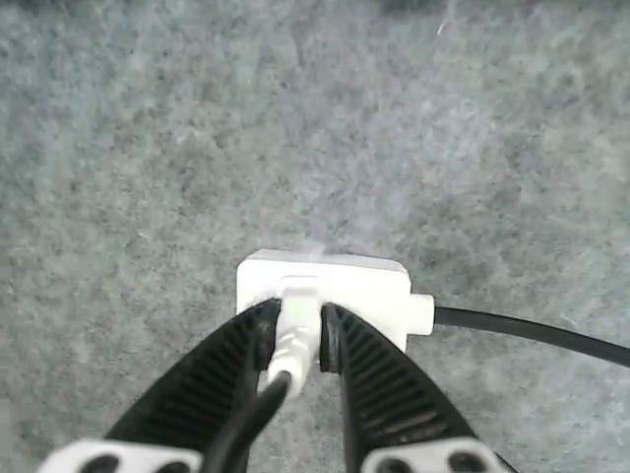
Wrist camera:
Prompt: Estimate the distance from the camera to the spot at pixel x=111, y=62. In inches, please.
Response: about 4.5 in

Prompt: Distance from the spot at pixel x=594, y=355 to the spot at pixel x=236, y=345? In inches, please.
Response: about 4.1 in

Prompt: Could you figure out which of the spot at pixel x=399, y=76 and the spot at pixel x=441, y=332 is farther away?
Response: the spot at pixel x=441, y=332

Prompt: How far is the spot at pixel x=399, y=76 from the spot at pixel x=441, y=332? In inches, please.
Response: about 3.0 in

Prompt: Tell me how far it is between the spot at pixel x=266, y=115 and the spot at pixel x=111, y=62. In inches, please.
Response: about 1.6 in

